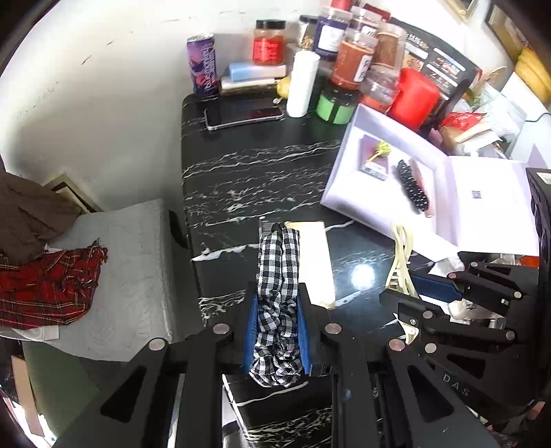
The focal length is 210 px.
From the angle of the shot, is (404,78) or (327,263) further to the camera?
(404,78)

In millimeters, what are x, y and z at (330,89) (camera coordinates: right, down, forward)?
(100, -258, 305)

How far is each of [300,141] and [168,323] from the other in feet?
1.69

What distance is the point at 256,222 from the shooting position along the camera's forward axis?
271 mm

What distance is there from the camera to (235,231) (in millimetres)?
264

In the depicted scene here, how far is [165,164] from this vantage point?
0.56 meters

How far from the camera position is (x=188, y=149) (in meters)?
0.31

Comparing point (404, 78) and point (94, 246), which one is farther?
point (94, 246)

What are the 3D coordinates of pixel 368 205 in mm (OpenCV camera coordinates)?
(118, -35, 247)

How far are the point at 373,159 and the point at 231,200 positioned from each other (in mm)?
240

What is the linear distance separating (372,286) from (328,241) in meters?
0.09

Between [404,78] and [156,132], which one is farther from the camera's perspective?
[156,132]

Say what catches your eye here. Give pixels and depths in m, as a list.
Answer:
- checked fabric scrunchie [279, 276]: 0.107 m

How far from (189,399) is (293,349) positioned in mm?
67

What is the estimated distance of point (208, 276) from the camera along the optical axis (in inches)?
9.46

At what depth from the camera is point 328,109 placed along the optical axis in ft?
1.11

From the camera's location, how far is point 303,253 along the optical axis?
221 mm

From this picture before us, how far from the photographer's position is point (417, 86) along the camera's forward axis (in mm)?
263
